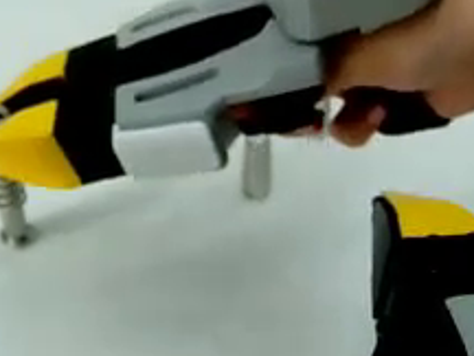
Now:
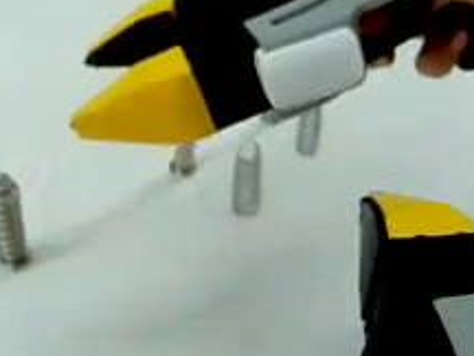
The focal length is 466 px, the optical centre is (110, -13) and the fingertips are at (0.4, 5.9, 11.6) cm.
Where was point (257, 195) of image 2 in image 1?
[267, 180]
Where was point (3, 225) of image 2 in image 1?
[5, 201]
